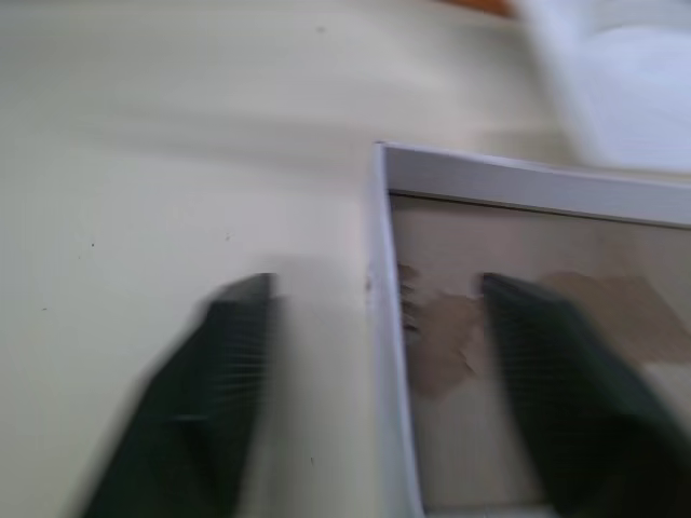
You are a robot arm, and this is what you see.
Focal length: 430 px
the spot at pixel column 483, row 212 depth	0.128 m
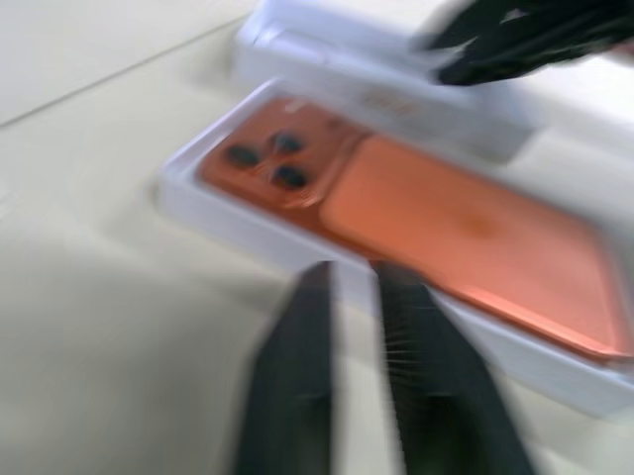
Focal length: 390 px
the spot at pixel column 564, row 340 depth	0.126 m
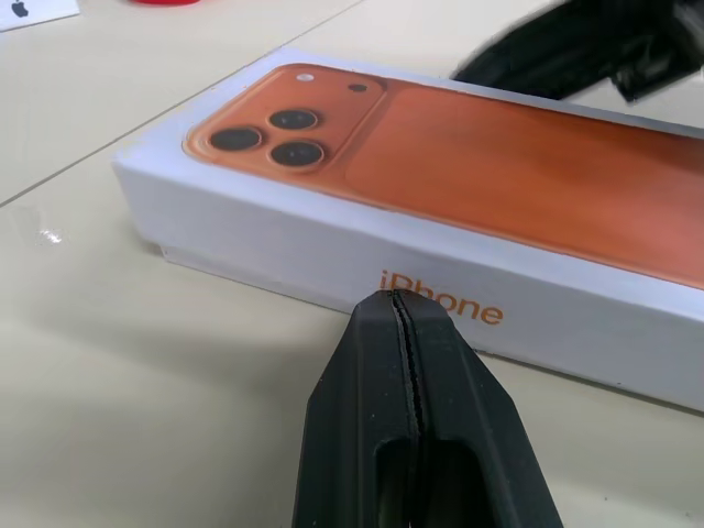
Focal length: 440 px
the spot at pixel column 441, row 326 depth	0.075 m
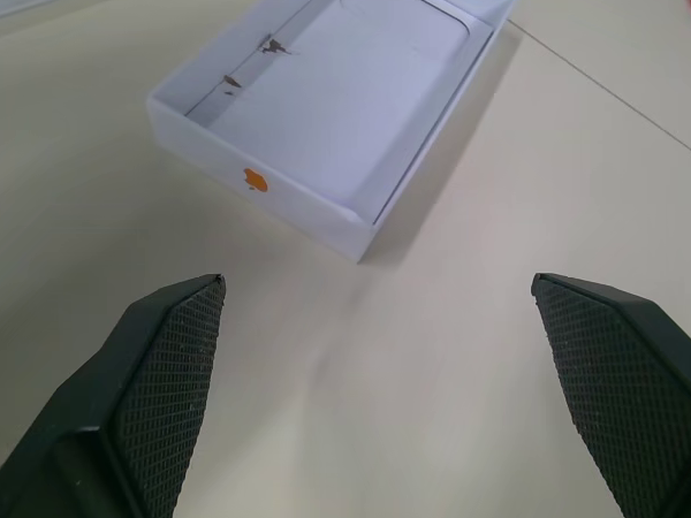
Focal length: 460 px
the spot at pixel column 367, row 63 depth	0.253 m
